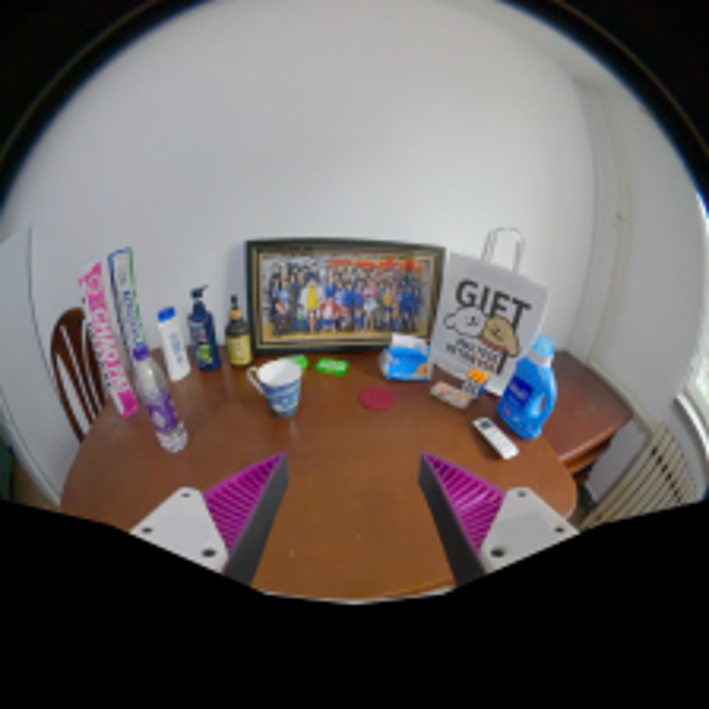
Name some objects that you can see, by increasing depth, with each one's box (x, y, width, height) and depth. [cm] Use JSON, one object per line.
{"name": "clear plastic water bottle", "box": [133, 342, 54, 111], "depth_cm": 38.0}
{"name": "blue detergent bottle", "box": [497, 336, 60, 104], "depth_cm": 54.2}
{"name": "blue and white mug", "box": [247, 361, 57, 57], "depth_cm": 59.0}
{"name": "white remote control", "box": [472, 418, 47, 41], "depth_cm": 59.2}
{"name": "white bottle", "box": [158, 307, 32, 73], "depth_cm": 62.2}
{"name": "dark blue pump bottle", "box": [187, 285, 35, 85], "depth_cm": 64.4}
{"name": "white gift bag", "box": [430, 228, 118, 168], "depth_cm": 66.8}
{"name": "red round coaster", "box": [361, 386, 35, 25], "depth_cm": 68.5}
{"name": "brown glass bottle", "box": [225, 294, 28, 73], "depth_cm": 70.8}
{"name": "blue tissue pack", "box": [380, 336, 54, 44], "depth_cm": 74.5}
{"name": "framed group photo", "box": [247, 237, 199, 117], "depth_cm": 78.9}

